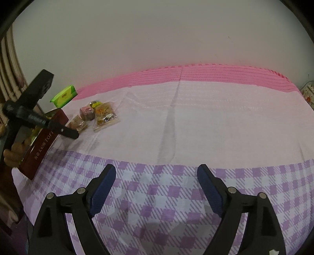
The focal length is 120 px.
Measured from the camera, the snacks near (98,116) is 9.3 inches away.
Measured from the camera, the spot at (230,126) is 6.4 inches away.
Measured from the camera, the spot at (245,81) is 10.0 inches away.
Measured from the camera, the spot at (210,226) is 3.2 inches away.
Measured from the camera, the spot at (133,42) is 14.2 inches away.
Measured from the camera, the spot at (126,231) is 3.7 inches away.
